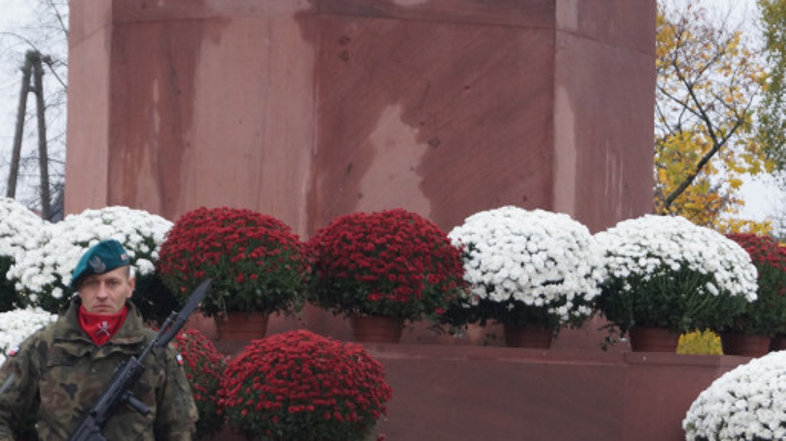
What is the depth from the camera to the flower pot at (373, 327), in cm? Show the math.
Opposite edges: (350, 326), (404, 327)
True size parallel to the image plane ≈ 27.3 cm
Size in pixels = √((404 - 350)² + (327 - 326)²) = 54 px
Focal length ≈ 1810 px
Depth = focal length × true size / size in pixels = 1810 × 27.3 / 54 = 915.1 cm
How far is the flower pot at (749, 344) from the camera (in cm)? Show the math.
Opposite edges: (720, 342), (770, 346)
True size parallel to the image plane ≈ 28.8 cm
Size in pixels = √((770 - 720)² + (346 - 342)²) = 50 px
Depth = focal length × true size / size in pixels = 1810 × 28.8 / 50 = 1042.6 cm
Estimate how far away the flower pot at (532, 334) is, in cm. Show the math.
Opposite edges: (503, 334), (554, 337)
True size parallel to the image plane ≈ 26.8 cm
Size in pixels = √((554 - 503)² + (337 - 334)²) = 51 px
Depth = focal length × true size / size in pixels = 1810 × 26.8 / 51 = 951.1 cm
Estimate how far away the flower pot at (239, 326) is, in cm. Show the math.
Opposite edges: (215, 328), (267, 328)
True size parallel to the image plane ≈ 25.7 cm
Size in pixels = 267 - 215 = 52 px
Depth = focal length × true size / size in pixels = 1810 × 25.7 / 52 = 894.6 cm
